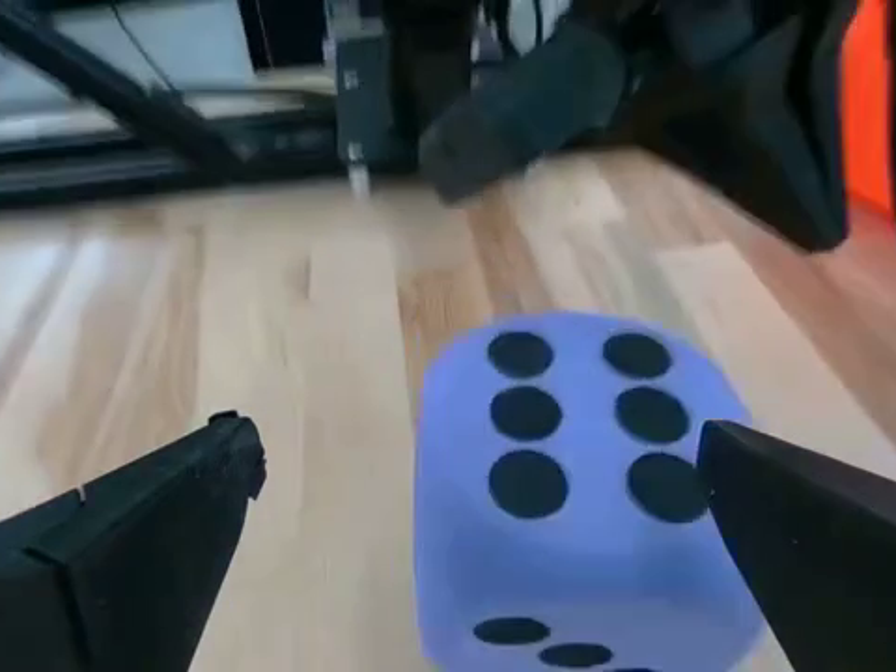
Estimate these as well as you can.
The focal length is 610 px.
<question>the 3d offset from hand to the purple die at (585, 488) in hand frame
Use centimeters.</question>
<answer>2.3 cm right; 1.9 cm down; 1.3 cm forward</answer>
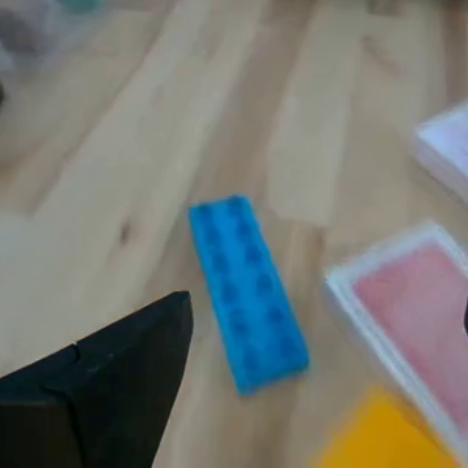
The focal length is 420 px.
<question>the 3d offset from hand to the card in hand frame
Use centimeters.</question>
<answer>4.6 cm right; 4.3 cm down; 6.4 cm forward</answer>
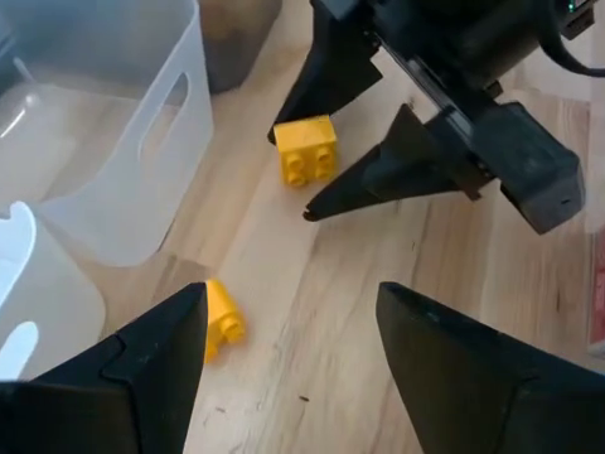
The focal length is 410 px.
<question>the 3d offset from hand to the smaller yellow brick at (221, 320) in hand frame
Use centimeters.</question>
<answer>2.8 cm left; 4.4 cm down; 6.1 cm forward</answer>
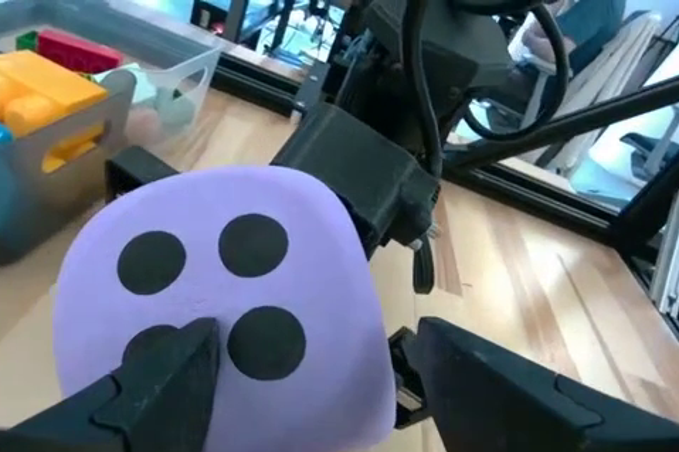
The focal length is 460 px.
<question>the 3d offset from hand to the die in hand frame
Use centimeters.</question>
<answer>2.1 cm left; 0.6 cm up; 0.3 cm forward</answer>
